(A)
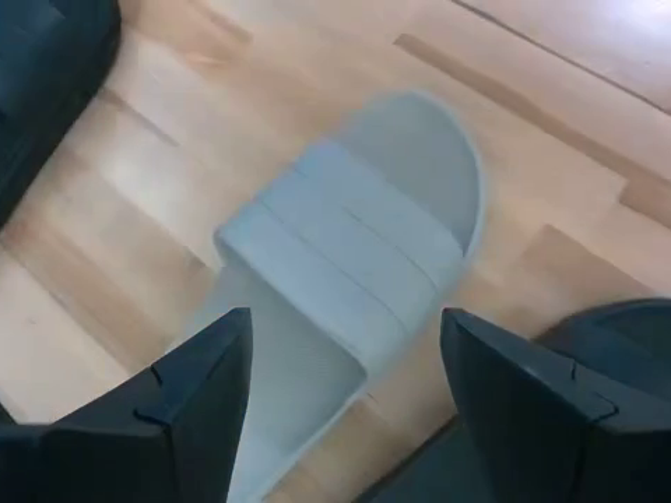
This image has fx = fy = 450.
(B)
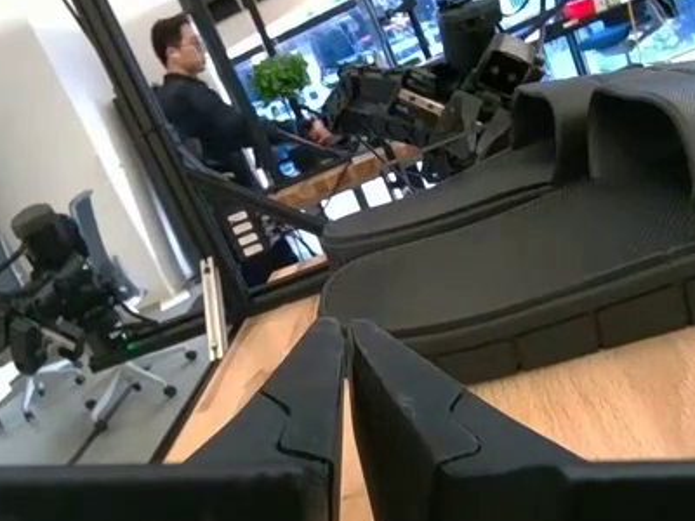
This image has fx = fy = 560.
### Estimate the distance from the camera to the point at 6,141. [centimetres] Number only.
419.0

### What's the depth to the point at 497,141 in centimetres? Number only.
62.5

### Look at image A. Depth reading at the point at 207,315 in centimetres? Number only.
25.7

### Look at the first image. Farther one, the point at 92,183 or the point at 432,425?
point at 92,183

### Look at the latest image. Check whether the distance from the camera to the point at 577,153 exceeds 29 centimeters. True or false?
true

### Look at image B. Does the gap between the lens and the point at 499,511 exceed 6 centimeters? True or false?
false

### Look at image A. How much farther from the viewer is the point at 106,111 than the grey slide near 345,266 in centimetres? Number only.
10.2

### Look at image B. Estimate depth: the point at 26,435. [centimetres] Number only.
318.5

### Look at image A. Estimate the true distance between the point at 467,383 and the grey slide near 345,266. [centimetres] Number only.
11.0

